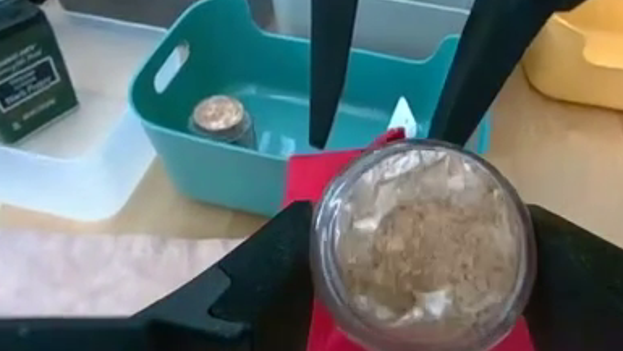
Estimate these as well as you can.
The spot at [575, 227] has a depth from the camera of 3 inches.
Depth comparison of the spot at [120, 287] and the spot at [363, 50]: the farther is the spot at [363, 50].
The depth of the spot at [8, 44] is 13 inches.
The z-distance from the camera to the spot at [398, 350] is 3 inches.
